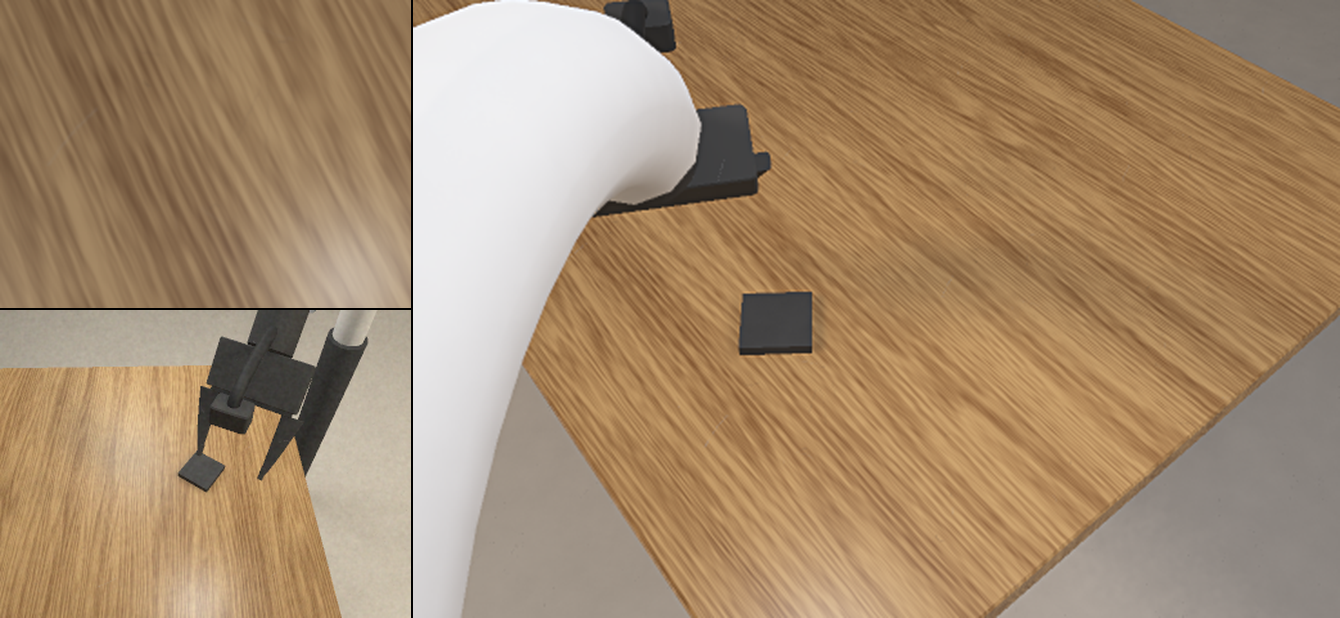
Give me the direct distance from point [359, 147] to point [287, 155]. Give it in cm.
~3.0 cm.

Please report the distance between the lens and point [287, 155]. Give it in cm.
~22.2 cm.

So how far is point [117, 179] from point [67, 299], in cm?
~5.2 cm.

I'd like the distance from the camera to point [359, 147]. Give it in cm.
~21.6 cm.

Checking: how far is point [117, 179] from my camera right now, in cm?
~23.5 cm.

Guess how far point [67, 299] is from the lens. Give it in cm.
~23.1 cm.

